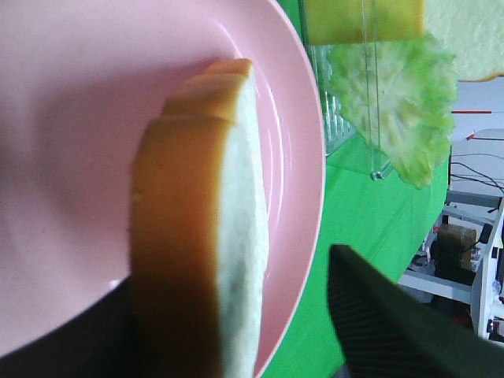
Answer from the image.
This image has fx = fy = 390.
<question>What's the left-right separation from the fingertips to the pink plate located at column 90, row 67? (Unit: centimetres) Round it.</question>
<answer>6 cm to the left</answer>
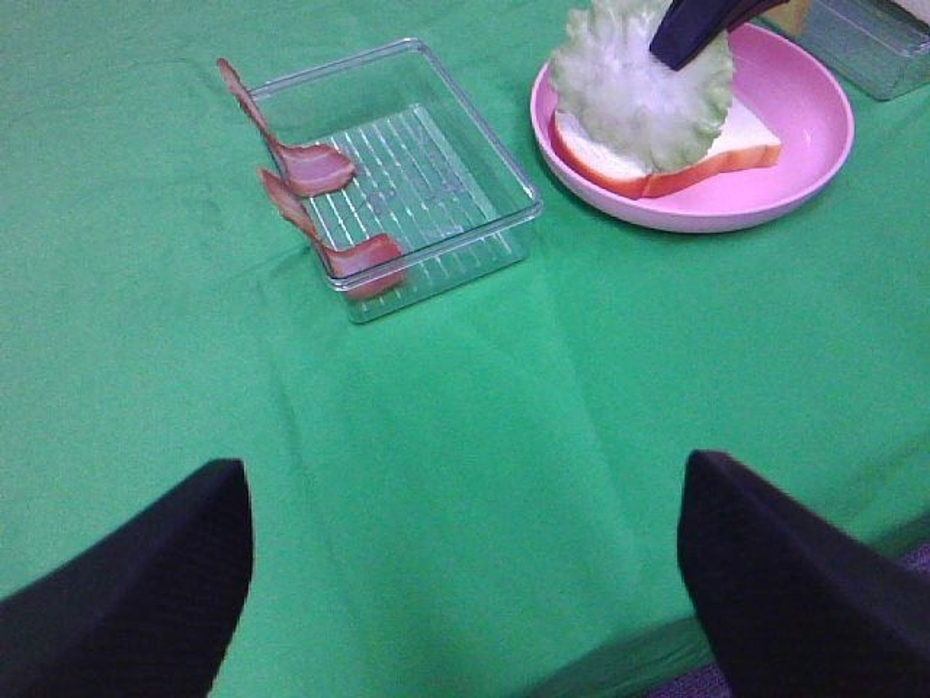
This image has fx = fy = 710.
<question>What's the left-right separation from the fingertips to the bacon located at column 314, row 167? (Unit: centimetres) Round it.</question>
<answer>10 cm to the left</answer>
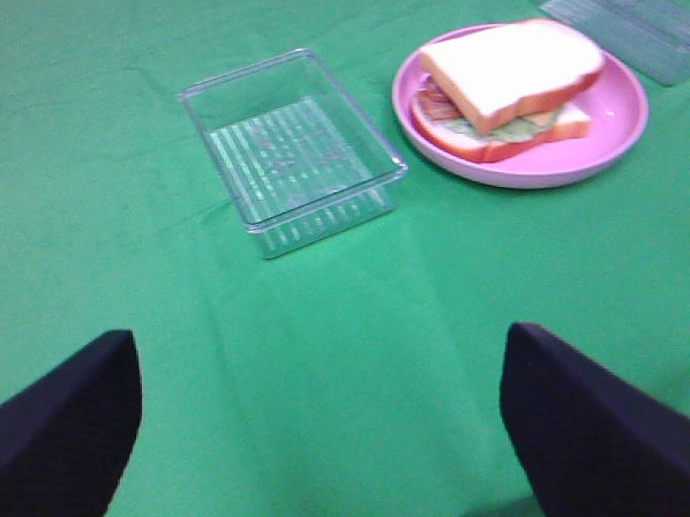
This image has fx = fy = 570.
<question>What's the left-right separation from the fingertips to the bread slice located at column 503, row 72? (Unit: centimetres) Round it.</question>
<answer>16 cm to the right</answer>
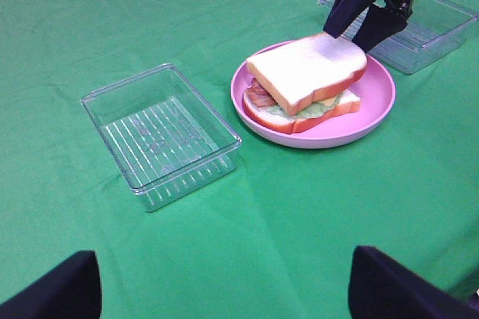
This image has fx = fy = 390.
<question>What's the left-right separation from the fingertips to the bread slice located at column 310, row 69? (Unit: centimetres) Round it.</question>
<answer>12 cm to the right</answer>
